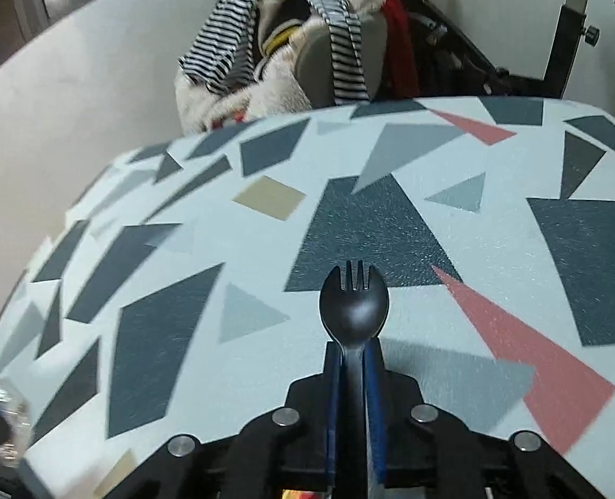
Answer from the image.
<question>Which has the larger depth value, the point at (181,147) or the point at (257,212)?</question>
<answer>The point at (181,147).</answer>
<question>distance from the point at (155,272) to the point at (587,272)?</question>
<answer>35.3cm.</answer>
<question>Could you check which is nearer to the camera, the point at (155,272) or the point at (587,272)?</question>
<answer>The point at (587,272).</answer>
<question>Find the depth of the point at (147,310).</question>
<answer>25.9cm.</answer>
